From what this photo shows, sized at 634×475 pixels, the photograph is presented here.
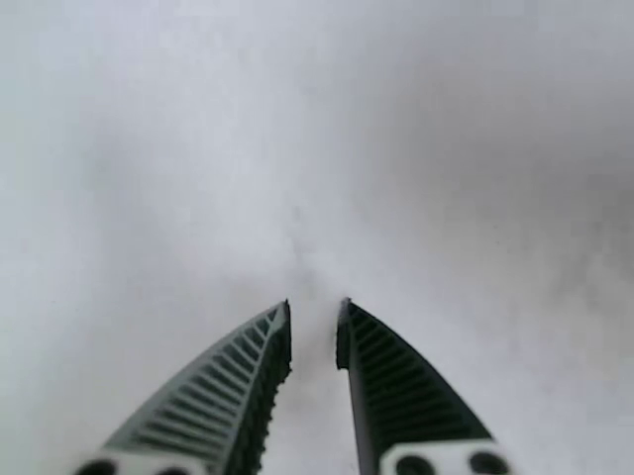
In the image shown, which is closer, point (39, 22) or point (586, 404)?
point (586, 404)

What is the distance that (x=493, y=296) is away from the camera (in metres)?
0.132

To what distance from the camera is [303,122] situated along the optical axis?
0.150m

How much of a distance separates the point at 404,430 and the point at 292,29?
0.425 ft

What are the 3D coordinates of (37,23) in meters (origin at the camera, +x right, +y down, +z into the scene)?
(-0.119, -0.091, 0.189)

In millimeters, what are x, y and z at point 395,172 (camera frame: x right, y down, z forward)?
(25, -20, 140)

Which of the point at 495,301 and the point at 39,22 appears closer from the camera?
the point at 495,301

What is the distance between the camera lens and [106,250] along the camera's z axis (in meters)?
0.176

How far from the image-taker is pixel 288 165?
15.1cm

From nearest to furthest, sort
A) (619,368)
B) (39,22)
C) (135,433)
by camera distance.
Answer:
(135,433), (619,368), (39,22)

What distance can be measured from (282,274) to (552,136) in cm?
9.2

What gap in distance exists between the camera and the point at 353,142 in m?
0.144

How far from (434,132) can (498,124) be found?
0.018 m

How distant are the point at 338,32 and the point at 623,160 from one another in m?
0.093

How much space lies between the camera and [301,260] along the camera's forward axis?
14.9 centimetres

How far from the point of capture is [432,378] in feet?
0.322

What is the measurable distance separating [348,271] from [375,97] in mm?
56

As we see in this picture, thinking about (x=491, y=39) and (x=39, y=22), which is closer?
(x=491, y=39)

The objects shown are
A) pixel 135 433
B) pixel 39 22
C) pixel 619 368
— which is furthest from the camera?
pixel 39 22

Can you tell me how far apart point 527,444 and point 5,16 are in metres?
0.261

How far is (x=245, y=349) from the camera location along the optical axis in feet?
0.366

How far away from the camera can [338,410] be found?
0.144m

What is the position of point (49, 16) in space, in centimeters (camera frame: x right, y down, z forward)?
(-11.2, -9.3, 18.7)
